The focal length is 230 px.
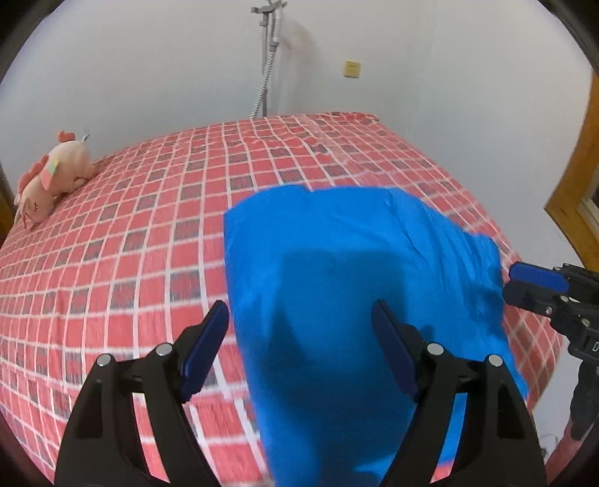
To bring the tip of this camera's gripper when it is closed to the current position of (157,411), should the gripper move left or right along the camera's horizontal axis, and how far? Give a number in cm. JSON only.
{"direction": "left", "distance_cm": 3.8}

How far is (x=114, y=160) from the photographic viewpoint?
0.491 m

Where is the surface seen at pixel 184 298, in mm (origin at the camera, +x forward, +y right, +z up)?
(237, -135, -60)

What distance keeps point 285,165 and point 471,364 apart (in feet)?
1.451

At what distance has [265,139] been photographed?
0.533 meters

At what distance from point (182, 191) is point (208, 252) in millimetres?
170

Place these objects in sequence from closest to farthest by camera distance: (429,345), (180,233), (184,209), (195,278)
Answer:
(429,345), (195,278), (180,233), (184,209)

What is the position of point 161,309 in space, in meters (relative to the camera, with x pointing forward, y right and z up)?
(0.223, -0.160, -0.073)

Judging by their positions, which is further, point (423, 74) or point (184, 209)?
point (423, 74)

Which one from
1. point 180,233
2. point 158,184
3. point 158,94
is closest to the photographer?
point 180,233

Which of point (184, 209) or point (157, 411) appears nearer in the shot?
point (157, 411)

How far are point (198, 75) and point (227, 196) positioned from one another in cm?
83.4

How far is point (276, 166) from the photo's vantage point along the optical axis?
43.5 cm

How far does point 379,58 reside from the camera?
0.867 m

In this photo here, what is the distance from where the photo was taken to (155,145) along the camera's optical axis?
539 millimetres

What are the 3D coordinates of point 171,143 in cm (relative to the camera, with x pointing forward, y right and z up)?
(53.6, -37.1, 29.6)

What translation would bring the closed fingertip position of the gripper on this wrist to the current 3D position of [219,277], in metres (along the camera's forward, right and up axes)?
(0.130, -0.096, -0.002)

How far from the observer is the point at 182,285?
9.77 inches

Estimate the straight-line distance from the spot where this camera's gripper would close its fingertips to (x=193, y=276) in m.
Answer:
0.183

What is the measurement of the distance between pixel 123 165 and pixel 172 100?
1.792 feet

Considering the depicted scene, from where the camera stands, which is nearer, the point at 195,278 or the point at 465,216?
the point at 195,278

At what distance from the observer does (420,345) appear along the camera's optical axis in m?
0.073

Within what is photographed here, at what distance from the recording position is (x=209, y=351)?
8.1 centimetres

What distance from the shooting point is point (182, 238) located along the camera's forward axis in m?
0.299

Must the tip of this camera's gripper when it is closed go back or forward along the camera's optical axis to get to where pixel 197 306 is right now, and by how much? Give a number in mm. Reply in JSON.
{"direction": "forward", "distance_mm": 102}

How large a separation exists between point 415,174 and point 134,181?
639 millimetres

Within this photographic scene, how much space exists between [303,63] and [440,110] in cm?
83.3
